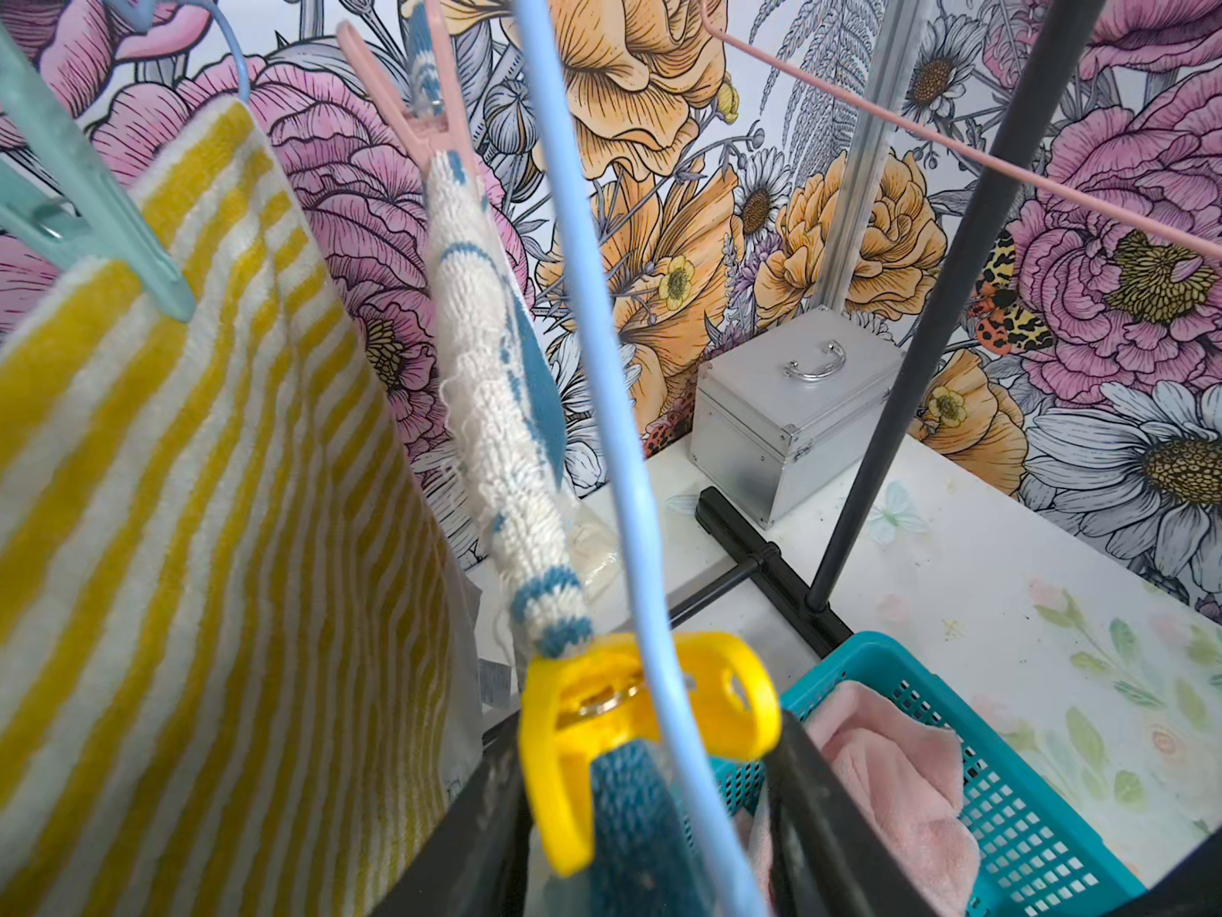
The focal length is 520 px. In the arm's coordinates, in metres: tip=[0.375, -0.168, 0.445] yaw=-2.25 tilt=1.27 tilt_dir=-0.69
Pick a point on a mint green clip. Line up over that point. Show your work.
Mint green clip: pixel (107, 230)
Where the gripper would land: (656, 744)
Error right in the picture ≈ -0.128 m
Error up in the picture ≈ 0.085 m
Picture right, in the arm's axes = (cos(yaw), sin(yaw)) = (cos(-2.25), sin(-2.25)) = (-0.628, -0.778)
Picture up, in the arm's axes = (-sin(yaw), cos(yaw)) = (0.778, -0.628)
Move = error right * picture right + error up * picture up = -0.128 * (-0.628, -0.778) + 0.085 * (0.778, -0.628) = (0.147, 0.046) m
Goal = tip + move = (0.375, -0.168) + (0.147, 0.046) = (0.522, -0.122) m
Length of the move = sqrt(0.147^2 + 0.046^2) = 0.154 m
Lined up already (within 0.02 m)? 0.154 >= 0.02, so no
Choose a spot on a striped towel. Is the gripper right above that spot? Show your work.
Striped towel: pixel (205, 707)
Where the gripper would land: (656, 744)
Error right in the picture ≈ -0.107 m
Error up in the picture ≈ 0.016 m
Picture right, in the arm's axes = (cos(yaw), sin(yaw)) = (cos(-2.25), sin(-2.25)) = (-0.628, -0.778)
Picture up, in the arm's axes = (-sin(yaw), cos(yaw)) = (0.778, -0.628)
Move = error right * picture right + error up * picture up = -0.107 * (-0.628, -0.778) + 0.016 * (0.778, -0.628) = (0.080, 0.073) m
Goal = tip + move = (0.375, -0.168) + (0.080, 0.073) = (0.455, -0.095) m
Length of the move = sqrt(0.080^2 + 0.073^2) = 0.108 m
Lined up (within 0.02 m)? 0.108 >= 0.02, so no
